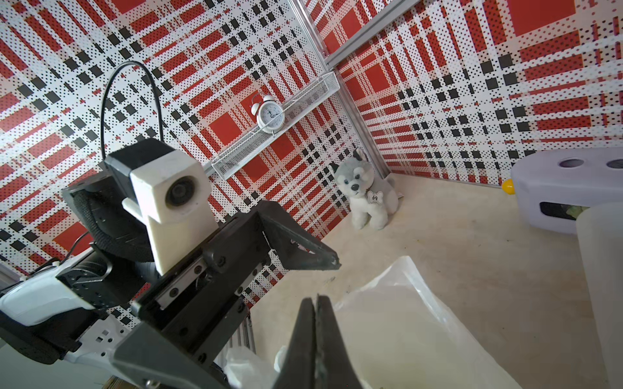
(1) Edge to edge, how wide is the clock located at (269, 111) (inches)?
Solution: 3.2in.
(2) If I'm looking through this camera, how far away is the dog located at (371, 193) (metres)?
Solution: 0.639m.
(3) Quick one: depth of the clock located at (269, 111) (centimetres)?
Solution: 63.3cm.
